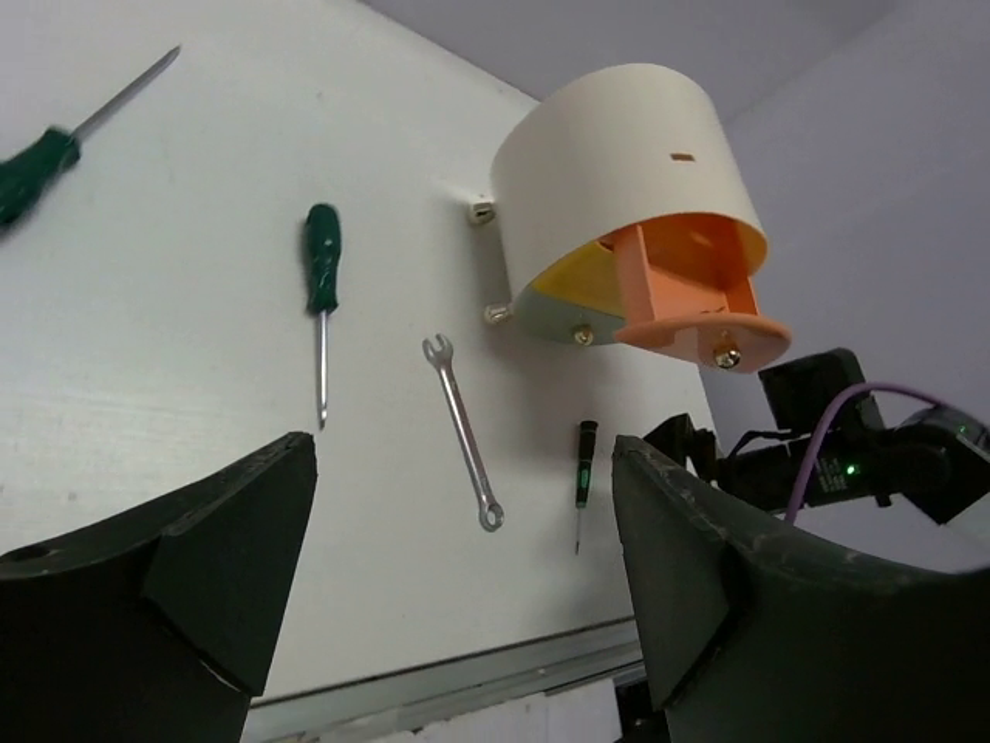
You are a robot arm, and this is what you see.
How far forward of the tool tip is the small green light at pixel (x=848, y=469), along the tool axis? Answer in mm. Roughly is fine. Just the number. 150
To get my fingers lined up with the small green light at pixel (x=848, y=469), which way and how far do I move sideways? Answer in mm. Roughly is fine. right 275
